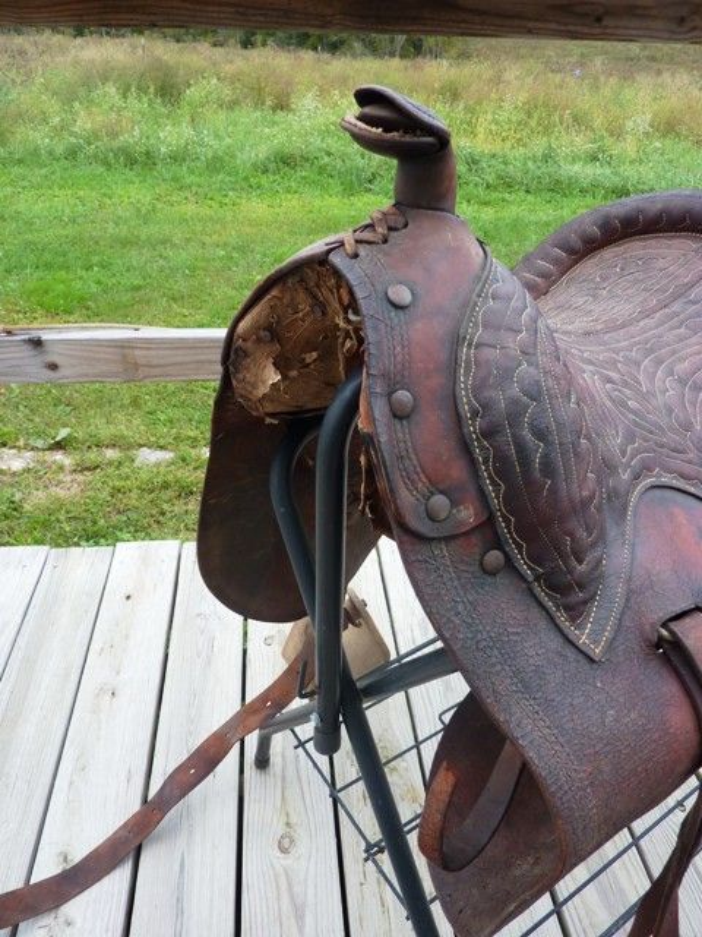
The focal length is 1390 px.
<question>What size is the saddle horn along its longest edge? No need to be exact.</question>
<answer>~0.12 m.</answer>
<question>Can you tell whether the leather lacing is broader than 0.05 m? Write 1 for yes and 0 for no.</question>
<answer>0</answer>
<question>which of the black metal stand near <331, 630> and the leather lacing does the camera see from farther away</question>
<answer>The black metal stand.</answer>
